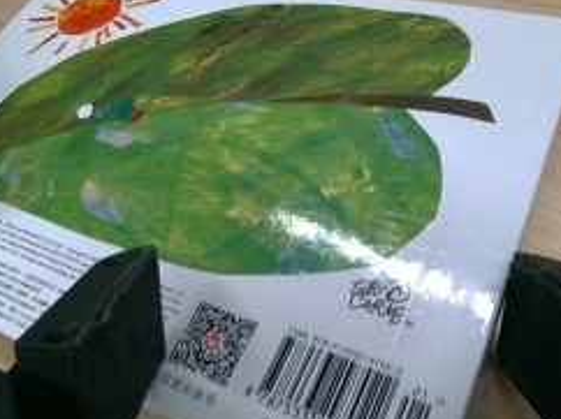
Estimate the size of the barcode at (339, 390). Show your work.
Actual size ≈ 2.1 cm
Endpoints: (275, 361), (385, 411)
Apparent size = √((385 - 275)² + (411 - 361)²) = 121 px
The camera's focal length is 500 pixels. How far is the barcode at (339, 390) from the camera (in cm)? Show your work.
Depth = focal length · actual size / apparent size = 500 · 2.1 / 121 = 8.7 cm
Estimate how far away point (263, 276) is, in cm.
10.1
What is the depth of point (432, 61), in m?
0.122
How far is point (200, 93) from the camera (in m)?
0.136
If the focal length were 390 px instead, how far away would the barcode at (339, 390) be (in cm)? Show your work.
Depth = focal length · actual size / apparent size = 390 · 2.1 / 121 = 6.8 cm
